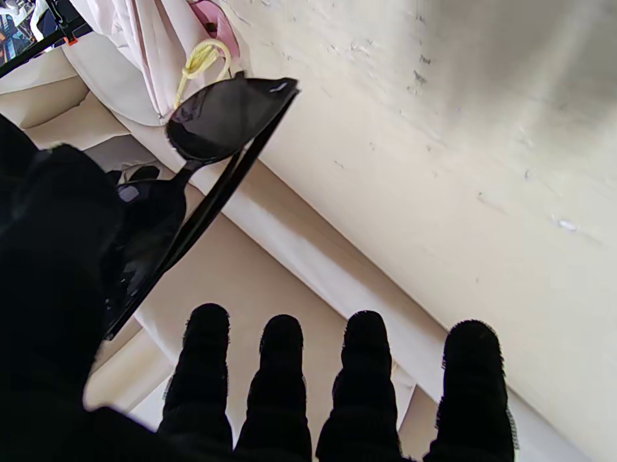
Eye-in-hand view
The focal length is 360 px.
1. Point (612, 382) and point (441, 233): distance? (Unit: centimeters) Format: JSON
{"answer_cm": 16.1}
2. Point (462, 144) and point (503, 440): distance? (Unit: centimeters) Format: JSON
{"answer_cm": 17.5}
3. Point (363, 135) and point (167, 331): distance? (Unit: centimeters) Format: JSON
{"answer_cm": 39.4}
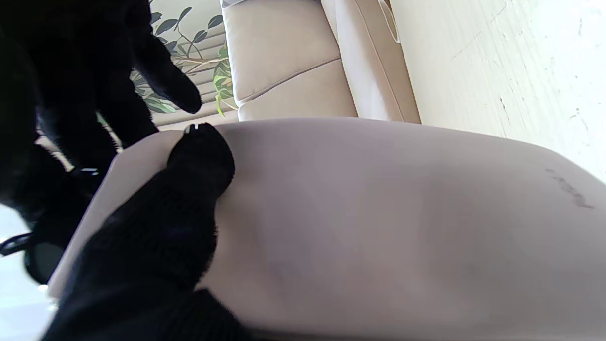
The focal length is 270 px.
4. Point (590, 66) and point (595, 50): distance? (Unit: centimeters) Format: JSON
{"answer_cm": 1.1}
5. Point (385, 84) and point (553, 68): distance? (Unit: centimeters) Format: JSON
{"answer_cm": 26.9}
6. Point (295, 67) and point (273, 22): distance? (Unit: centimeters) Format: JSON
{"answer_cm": 11.0}
